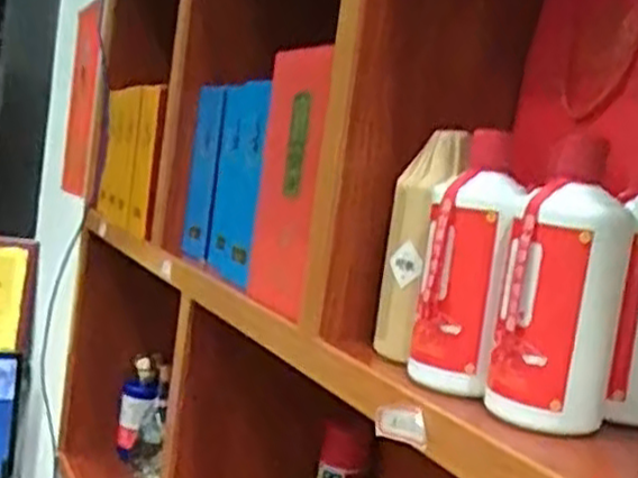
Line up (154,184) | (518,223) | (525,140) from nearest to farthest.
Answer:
(518,223) < (525,140) < (154,184)

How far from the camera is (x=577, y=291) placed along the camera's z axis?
0.504 m

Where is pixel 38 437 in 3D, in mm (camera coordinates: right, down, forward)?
(-665, 471, 1948)

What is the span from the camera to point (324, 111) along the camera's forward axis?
2.323 ft

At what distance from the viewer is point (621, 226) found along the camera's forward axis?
0.515m

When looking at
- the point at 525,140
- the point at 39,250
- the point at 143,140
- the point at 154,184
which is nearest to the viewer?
the point at 525,140

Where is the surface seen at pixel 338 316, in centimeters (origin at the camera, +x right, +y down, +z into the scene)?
(1.7, 6.7, 70.8)

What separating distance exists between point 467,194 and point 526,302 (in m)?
0.095

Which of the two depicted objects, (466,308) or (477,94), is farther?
(477,94)

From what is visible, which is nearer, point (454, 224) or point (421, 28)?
point (454, 224)

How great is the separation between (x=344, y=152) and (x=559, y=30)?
0.218 metres

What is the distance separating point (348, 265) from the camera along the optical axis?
69.8 centimetres

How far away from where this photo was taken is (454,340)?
57.5 cm

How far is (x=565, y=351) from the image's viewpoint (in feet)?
1.667

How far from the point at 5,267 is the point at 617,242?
1712 mm

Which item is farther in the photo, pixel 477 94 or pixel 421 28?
pixel 477 94

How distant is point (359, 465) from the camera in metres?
1.069

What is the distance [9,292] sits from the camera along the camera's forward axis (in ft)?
6.360

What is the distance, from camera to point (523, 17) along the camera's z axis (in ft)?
2.495

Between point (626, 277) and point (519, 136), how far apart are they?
239 mm

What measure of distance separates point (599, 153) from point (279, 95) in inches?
14.18

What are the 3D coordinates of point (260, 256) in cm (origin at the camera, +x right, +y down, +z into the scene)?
(-6.1, 1.8, 85.1)

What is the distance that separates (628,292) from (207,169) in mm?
629
